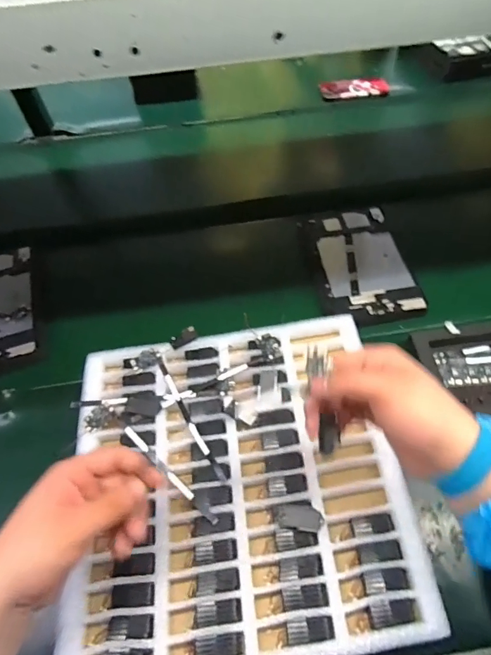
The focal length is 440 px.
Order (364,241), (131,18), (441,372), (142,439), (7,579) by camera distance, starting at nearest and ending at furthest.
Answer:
1. (131,18)
2. (7,579)
3. (142,439)
4. (441,372)
5. (364,241)

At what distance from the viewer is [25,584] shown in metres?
0.315

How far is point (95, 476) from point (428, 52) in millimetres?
1286

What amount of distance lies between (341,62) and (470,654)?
1732 mm

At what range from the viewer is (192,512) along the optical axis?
45.0 centimetres

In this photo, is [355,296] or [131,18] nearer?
[131,18]

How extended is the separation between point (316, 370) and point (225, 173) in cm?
123.2

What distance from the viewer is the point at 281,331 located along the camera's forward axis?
558 millimetres

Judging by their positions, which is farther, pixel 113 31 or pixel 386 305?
pixel 386 305

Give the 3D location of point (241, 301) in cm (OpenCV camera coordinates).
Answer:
(-0.7, -4.4, 74.2)

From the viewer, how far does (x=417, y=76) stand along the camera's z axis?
117.1cm

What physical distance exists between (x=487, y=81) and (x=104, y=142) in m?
0.998

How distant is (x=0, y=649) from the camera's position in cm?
32.7

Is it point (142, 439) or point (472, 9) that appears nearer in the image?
point (472, 9)

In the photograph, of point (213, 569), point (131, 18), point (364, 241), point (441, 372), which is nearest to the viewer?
point (131, 18)

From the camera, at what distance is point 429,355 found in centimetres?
58.3

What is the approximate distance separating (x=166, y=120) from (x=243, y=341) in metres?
0.852

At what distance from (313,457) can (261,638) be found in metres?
0.167

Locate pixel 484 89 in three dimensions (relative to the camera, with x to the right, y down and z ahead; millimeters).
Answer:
(625, -622, 1096)

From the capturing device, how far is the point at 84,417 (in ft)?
1.671

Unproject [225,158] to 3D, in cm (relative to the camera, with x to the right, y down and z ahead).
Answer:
(-6.4, -55.1, 141.4)

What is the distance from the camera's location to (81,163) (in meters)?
1.145

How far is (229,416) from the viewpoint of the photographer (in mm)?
501
